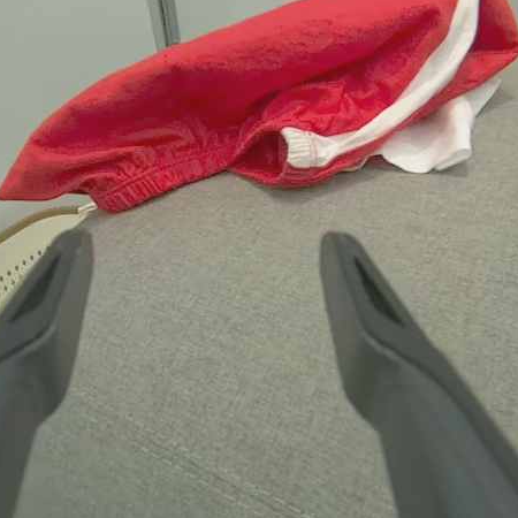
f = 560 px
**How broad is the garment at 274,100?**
10.5cm

